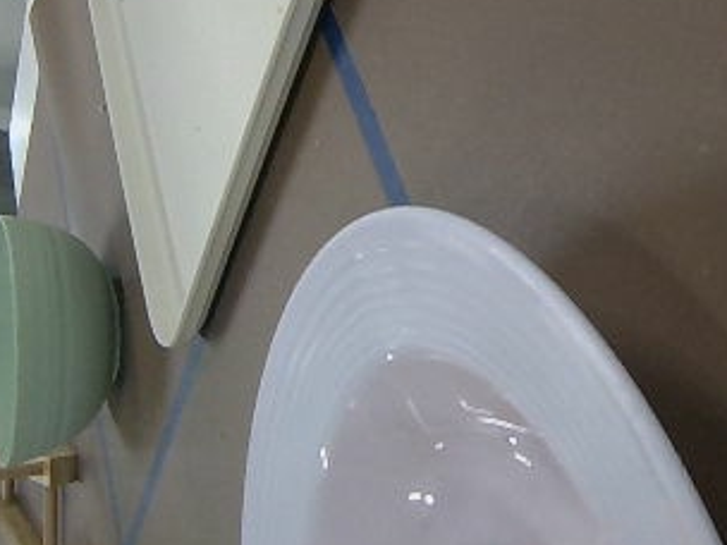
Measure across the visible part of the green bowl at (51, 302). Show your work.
Actual size ≈ 11.7 cm
Edges: (45, 452), (57, 228)
Size in pixels = √((57 - 45)² + (452 - 228)²) = 224 px
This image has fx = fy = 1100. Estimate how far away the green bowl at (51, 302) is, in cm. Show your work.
Distance from the camera = focal length × actual size / size in pixels = 1100 × 11.7 / 224 = 57.5 cm
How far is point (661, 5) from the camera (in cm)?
20.8
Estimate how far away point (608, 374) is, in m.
0.162
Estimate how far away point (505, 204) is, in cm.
25.7
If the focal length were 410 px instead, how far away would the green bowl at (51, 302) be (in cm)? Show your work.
Distance from the camera = focal length × actual size / size in pixels = 410 × 11.7 / 224 = 21.4 cm
